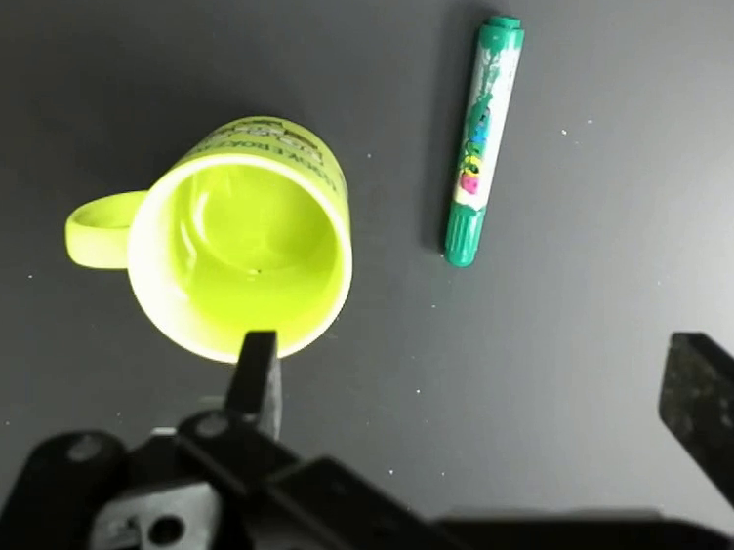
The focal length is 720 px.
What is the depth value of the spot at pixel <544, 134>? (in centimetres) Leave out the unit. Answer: 35.3
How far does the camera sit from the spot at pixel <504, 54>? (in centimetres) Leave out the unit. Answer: 31.9
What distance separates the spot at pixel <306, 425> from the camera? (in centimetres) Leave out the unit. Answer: 41.1
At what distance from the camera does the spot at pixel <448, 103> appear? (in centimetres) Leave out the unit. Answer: 34.7
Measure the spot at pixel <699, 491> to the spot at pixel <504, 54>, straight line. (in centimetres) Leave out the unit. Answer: 28.8
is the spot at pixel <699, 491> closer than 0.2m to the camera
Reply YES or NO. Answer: NO
